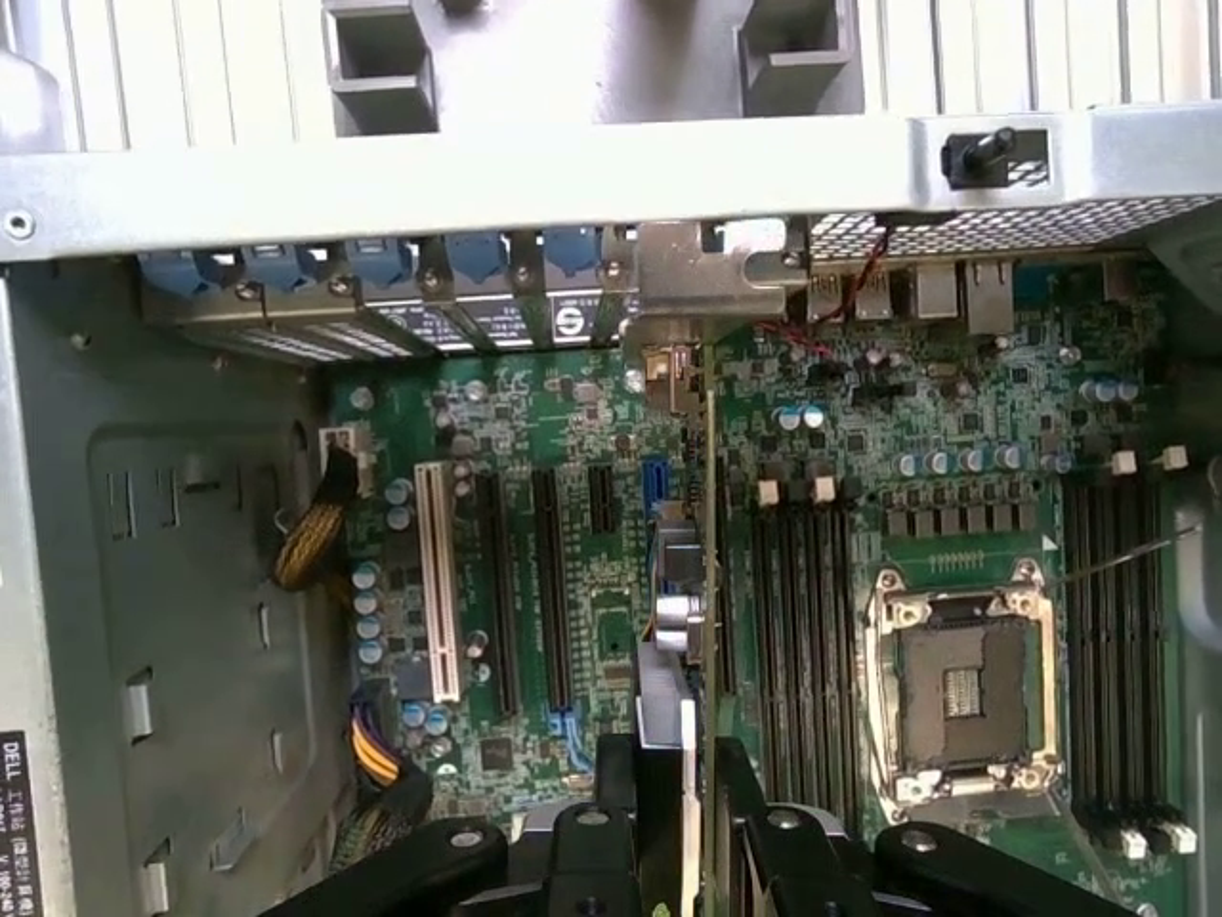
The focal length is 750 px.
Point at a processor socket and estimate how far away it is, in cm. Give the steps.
Pixel: (959, 681)
Opposite edges: (955, 591), (968, 795)
Span in pixels = √((968 − 955)² + (795 − 591)²) = 204 px
Actual span ≈ 8.0 cm
Depth = focal length × actual span ÷ span in pixels = 750 × 8.0 ÷ 204 = 29.4 cm
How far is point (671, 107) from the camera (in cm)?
29.4
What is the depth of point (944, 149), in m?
0.131
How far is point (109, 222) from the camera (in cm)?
12.2
